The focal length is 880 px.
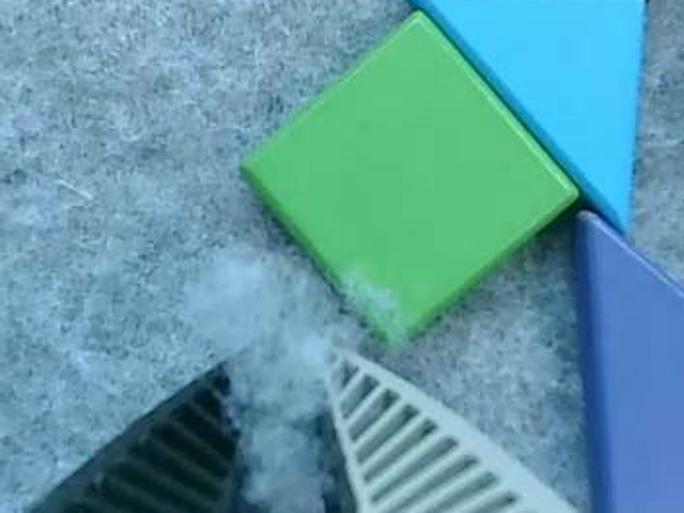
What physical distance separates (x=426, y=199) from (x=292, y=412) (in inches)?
1.34

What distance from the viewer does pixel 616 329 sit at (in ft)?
0.388

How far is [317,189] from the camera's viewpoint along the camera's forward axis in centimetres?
12.1

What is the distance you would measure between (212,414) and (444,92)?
0.054 metres

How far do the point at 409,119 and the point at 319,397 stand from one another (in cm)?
4.0

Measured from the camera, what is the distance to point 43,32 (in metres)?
0.135

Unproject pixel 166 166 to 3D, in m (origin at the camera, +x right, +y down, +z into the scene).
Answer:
(-0.027, -0.014, 0.133)

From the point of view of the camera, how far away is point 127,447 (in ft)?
0.339

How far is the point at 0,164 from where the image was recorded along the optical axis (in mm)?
135

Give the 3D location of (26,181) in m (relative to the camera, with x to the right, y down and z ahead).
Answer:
(-0.048, -0.012, 0.135)

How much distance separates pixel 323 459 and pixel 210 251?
0.037 m

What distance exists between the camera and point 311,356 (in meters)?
0.121

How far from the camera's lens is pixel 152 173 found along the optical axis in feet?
0.437

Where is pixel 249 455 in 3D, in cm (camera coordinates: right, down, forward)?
(-1.2, 2.6, 11.5)

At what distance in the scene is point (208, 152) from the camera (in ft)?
0.435

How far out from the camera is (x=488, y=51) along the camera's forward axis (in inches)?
4.76
